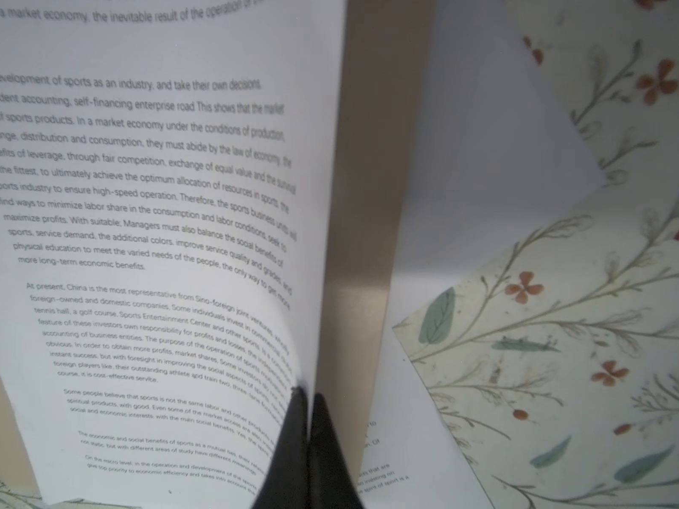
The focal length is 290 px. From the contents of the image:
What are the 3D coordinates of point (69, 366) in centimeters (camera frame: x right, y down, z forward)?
(-14.5, 5.7, 14.0)

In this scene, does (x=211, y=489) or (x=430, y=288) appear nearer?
(x=430, y=288)

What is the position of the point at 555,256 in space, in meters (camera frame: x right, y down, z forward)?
(0.086, 0.001, 0.126)

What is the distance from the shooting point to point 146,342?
0.445 feet

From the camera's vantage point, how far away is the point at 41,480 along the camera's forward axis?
175 mm

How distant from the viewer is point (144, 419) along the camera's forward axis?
155mm

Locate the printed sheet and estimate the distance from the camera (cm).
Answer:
(137, 221), 11.4 cm

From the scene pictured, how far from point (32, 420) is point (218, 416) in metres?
0.12

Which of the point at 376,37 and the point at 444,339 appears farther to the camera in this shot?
the point at 444,339

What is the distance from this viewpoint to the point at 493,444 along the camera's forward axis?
164 mm

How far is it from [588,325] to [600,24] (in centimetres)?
10.8

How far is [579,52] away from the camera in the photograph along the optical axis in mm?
100

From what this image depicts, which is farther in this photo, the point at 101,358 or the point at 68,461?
the point at 68,461

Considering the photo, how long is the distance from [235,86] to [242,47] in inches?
0.46

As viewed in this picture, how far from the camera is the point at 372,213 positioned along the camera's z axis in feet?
0.39

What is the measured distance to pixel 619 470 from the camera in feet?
0.56

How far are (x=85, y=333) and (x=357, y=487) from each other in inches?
6.87

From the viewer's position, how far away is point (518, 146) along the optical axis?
0.11 m
